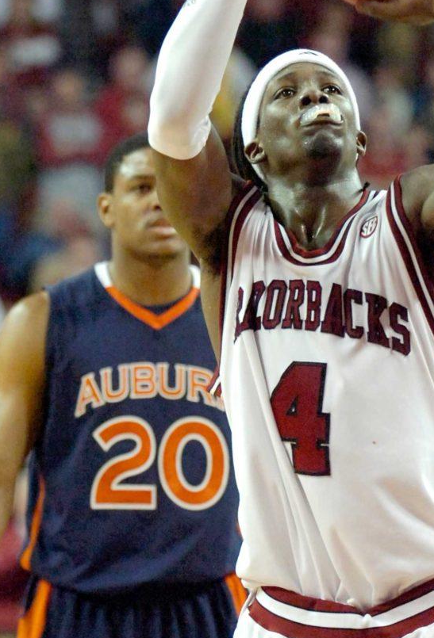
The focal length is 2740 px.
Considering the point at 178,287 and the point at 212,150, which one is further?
the point at 178,287

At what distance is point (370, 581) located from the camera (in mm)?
5907

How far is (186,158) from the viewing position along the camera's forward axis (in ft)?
20.5

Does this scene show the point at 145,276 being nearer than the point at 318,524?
No

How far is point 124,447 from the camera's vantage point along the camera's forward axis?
840 cm

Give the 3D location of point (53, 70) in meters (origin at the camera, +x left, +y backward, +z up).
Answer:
(1.22, -20.49, 1.86)

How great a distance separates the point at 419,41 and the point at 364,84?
106 cm

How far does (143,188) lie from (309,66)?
221cm

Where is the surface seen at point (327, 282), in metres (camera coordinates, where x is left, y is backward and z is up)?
(-0.25, -6.13, 0.08)

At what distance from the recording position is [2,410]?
8.36 metres

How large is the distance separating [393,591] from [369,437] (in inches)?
13.6

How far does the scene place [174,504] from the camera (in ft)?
27.3

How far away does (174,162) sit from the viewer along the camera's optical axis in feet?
20.6

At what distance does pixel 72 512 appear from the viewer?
8302 millimetres

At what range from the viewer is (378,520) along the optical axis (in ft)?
19.2

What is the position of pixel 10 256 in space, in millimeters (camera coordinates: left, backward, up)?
(1354, -18033, 412)

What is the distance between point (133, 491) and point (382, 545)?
2.53 metres

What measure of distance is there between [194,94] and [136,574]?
2441 millimetres

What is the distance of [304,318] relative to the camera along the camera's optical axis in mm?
6108

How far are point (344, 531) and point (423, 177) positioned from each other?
853 millimetres
